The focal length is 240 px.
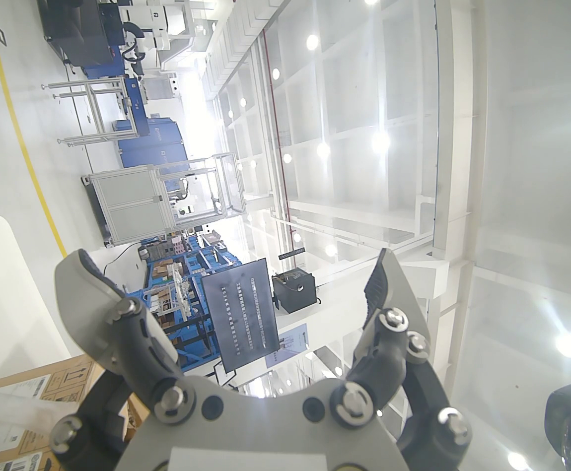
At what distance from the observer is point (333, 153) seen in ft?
17.57

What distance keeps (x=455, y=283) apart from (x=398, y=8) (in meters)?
4.67

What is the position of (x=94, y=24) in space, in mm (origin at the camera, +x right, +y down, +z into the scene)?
(-2348, -2642, 2549)

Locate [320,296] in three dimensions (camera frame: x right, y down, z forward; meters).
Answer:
(0.513, 0.912, 3.589)

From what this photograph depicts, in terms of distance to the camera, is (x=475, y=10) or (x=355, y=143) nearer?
(x=475, y=10)

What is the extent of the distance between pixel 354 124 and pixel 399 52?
4.261ft

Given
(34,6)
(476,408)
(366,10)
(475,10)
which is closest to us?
(34,6)

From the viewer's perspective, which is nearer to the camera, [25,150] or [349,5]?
[25,150]

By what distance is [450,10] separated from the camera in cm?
267.9

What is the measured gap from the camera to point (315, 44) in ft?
15.13

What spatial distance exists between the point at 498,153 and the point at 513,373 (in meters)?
3.63

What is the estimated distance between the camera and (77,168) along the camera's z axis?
7.956 ft

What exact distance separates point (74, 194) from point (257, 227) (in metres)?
5.72

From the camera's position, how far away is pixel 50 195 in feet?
5.59

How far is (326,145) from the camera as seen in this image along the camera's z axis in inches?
208.50

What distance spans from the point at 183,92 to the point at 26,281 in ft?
26.80

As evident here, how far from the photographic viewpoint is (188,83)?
683.0 centimetres

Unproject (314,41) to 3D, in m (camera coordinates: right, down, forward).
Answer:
(0.573, -3.775, 4.594)

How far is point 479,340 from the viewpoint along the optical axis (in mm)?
4573

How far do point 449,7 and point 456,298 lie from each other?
4715mm

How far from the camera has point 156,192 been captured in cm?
290.2

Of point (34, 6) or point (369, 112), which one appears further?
point (369, 112)

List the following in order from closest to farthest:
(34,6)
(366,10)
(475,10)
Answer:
(34,6), (475,10), (366,10)
